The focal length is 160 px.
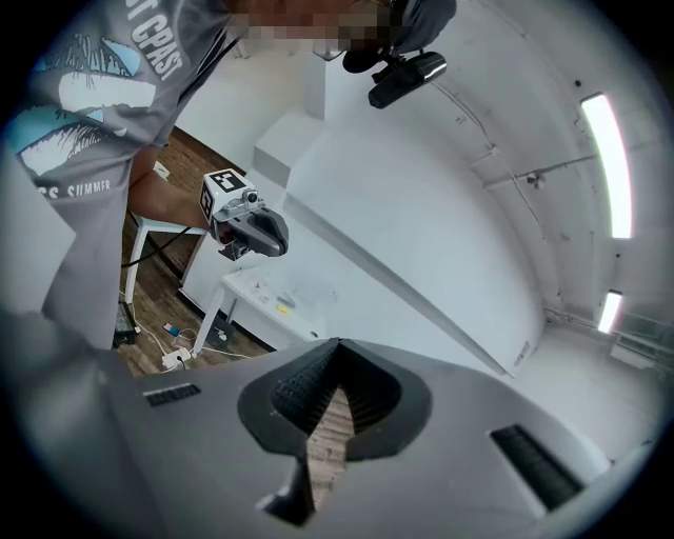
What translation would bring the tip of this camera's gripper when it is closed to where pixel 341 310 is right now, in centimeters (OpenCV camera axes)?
(1.1, 39.0, 142.9)

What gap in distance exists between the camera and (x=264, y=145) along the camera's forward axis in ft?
3.350

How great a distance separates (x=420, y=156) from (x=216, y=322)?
8.755ft

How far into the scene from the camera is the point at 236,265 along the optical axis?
1.252 metres

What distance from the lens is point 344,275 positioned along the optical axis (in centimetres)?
150.4

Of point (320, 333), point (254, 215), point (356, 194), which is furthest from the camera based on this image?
point (356, 194)

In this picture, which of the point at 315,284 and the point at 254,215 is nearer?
the point at 254,215

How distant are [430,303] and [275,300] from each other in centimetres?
149.5

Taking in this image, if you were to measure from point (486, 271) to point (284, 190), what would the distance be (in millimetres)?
2387

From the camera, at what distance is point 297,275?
1.458m

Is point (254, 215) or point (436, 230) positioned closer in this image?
point (254, 215)

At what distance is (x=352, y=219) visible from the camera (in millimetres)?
1330

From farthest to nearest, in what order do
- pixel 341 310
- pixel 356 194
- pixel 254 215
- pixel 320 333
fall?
pixel 341 310
pixel 356 194
pixel 320 333
pixel 254 215

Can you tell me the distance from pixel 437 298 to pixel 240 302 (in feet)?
6.626

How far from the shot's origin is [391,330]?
63.26 inches

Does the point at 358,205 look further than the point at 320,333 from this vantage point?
Yes

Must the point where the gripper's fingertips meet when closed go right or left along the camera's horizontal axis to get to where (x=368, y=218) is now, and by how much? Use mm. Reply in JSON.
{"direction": "right", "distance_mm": 239}

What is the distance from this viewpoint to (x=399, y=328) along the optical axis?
1.614 meters

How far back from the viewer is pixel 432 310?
1609 mm

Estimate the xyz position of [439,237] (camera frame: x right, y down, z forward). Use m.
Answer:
(0.981, -0.277, 1.438)

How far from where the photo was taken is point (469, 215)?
1455mm

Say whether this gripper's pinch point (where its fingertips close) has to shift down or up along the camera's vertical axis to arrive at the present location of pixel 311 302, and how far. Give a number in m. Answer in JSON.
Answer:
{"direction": "down", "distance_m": 0.307}

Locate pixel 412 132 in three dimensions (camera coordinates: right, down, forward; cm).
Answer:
(73.2, -137.4, 128.5)

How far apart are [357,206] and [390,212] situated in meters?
0.300

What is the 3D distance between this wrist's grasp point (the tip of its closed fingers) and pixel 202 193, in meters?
0.341

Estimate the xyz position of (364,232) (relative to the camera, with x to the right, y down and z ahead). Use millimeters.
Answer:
(204, -285, 1353)

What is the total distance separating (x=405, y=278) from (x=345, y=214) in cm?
80.8
